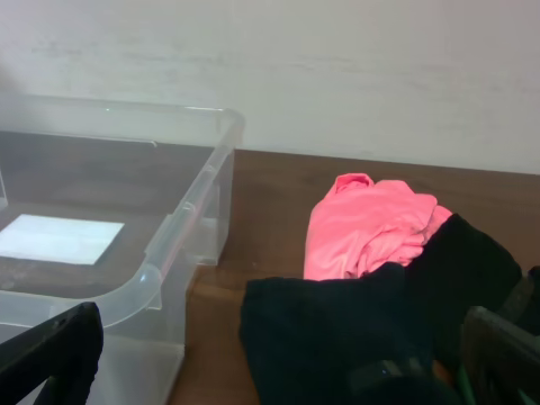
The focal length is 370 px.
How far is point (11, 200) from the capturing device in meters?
0.442

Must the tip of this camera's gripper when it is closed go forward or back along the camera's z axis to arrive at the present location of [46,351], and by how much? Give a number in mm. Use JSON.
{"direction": "back", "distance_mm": 20}

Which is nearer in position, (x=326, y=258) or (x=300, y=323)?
(x=300, y=323)

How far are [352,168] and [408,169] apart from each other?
0.093 meters

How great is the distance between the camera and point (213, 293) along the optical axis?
338mm

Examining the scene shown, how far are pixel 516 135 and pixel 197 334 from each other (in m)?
0.572

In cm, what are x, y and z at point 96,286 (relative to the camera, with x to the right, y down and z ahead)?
(-15.5, 7.5, 33.0)

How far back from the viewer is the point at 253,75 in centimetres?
57.4

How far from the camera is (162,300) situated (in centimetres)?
16.6

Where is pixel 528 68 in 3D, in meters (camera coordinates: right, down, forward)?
(0.382, -0.199, 0.522)

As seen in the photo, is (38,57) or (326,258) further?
(38,57)

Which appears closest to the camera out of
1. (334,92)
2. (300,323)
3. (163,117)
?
(300,323)

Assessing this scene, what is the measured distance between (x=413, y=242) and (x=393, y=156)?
32.3cm

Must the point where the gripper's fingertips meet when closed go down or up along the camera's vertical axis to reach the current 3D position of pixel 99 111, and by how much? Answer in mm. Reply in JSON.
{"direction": "up", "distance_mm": 128}

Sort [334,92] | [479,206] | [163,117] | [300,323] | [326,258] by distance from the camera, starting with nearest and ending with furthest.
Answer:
[300,323], [326,258], [163,117], [479,206], [334,92]

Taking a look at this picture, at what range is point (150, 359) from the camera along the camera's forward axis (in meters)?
0.208

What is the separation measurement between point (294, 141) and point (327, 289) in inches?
14.75

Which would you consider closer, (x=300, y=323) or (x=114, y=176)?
(x=300, y=323)

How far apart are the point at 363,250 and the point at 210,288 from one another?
0.474ft

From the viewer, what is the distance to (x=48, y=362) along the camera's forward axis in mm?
77

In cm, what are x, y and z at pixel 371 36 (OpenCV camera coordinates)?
(15.0, -24.3, 52.7)

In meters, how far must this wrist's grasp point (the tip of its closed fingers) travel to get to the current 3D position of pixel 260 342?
0.180

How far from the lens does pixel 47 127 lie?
1.298ft

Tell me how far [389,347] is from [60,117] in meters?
0.383

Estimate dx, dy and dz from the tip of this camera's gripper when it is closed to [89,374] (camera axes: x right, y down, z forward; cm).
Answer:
(-4.7, 0.8, -0.3)

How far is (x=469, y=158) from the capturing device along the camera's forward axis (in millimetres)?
595

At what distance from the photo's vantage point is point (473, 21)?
1.650 feet
